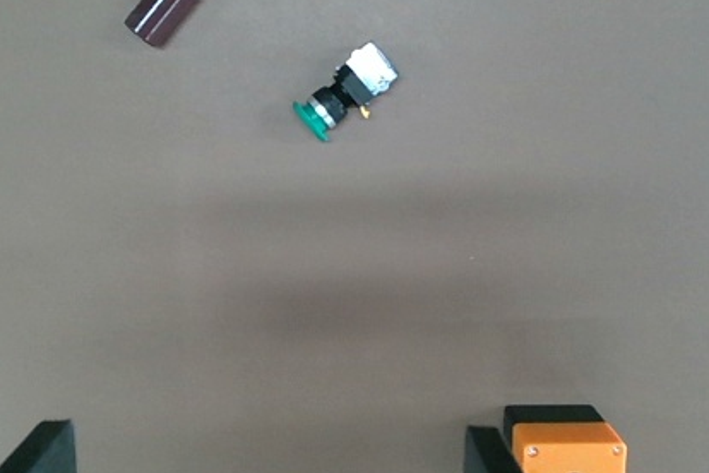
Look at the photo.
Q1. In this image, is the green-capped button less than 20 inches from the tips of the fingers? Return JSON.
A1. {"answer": true}

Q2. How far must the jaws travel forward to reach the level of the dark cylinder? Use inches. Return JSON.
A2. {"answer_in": 13.8}

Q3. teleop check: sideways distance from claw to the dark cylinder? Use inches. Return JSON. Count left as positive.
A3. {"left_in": 4.0}

